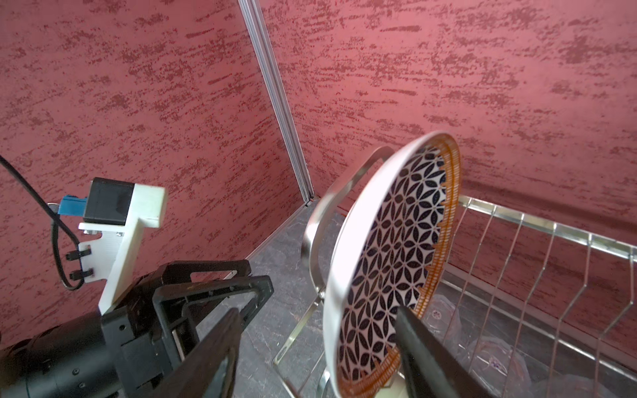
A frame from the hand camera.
Left or right of the gripper: the patterned plate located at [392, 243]? Answer in a sentence. -> The lateral correction needed for the patterned plate is to the right.
